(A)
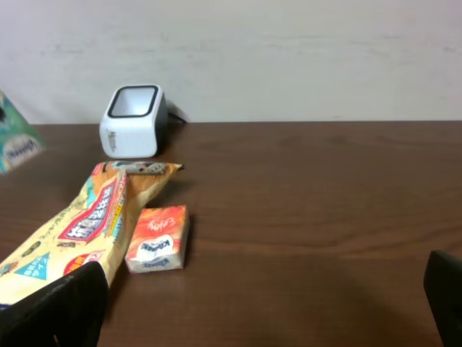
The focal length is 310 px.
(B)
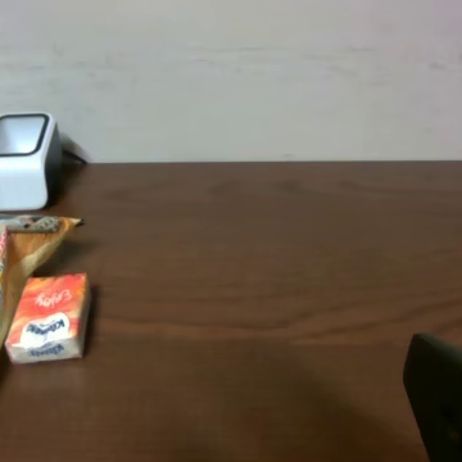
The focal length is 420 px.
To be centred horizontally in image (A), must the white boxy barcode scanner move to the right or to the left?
right

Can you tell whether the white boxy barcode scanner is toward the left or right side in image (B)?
left

